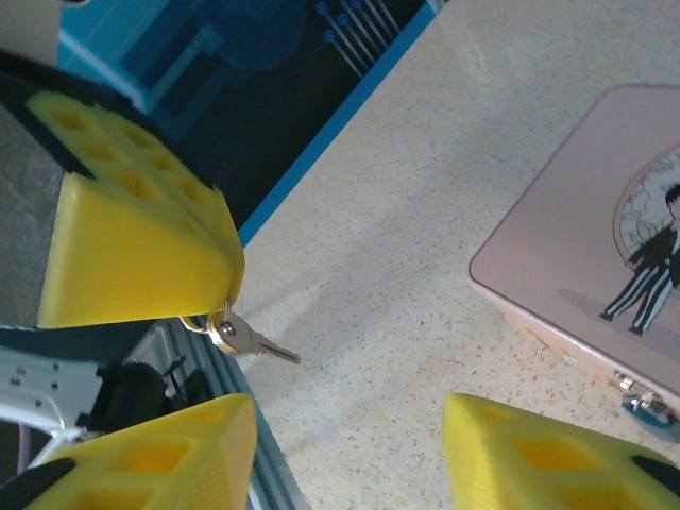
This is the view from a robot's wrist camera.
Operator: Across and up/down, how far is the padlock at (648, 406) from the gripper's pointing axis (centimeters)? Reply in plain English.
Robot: To center the padlock at (648, 406) on the tool axis, the gripper moves 15.7cm right and 9.0cm down.
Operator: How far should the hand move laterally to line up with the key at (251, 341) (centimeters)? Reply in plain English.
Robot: The TCP must translate sideways to align with the key at (251, 341), by 2.5cm left.
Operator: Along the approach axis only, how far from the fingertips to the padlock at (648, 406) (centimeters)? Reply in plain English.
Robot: The along-axis distance from the fingertips to the padlock at (648, 406) works out to 9.0cm.
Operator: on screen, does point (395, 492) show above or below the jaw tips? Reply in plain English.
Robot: Point (395, 492) appears below the jaw tips in the image.
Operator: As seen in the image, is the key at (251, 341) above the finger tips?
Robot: Yes.
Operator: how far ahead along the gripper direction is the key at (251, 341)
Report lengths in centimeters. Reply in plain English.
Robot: In the pointing direction, the distance still to close between the jaws and the key at (251, 341) is 2.0cm.
